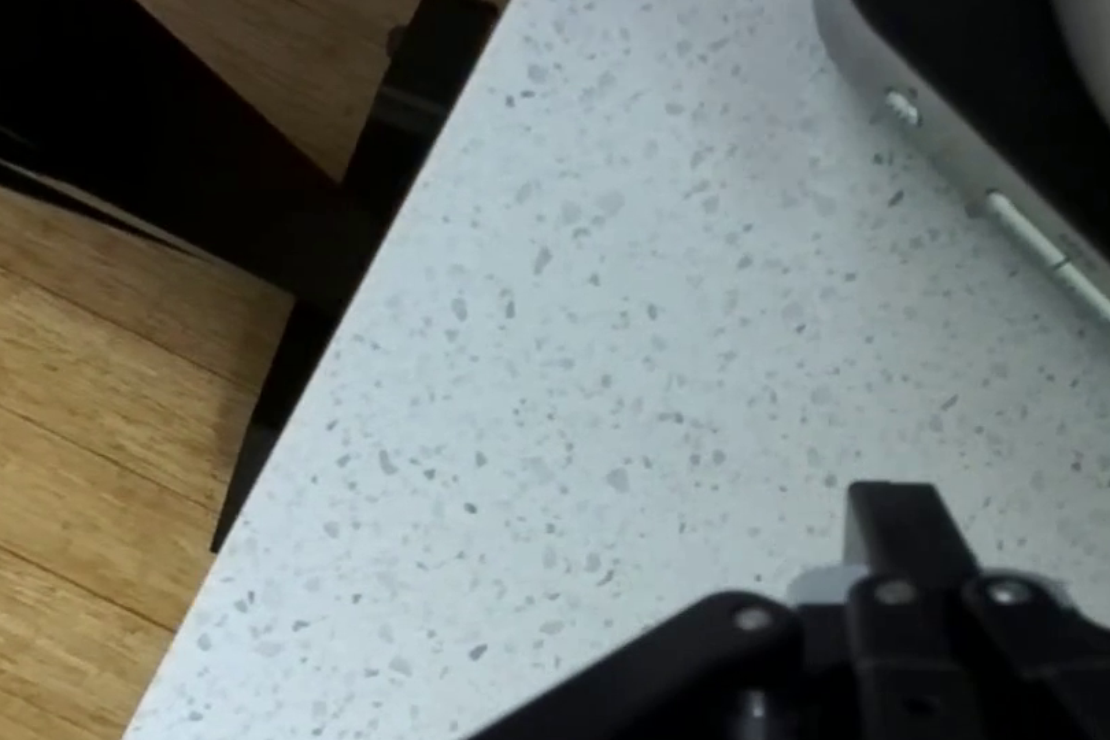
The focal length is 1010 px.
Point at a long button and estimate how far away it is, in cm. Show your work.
Pixel: (1001, 206)
Edges: (988, 196), (1059, 265)
Size in pixels = sqrt((1059 - 988)**2 + (265 - 196)**2) = 99 px
Physical size ~ 2.0 cm
Depth = focal length * physical size / size in pixels = 1010 * 2.0 / 99 = 20.4 cm
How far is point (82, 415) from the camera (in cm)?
111.9
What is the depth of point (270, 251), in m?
0.73
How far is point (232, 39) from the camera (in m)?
1.08
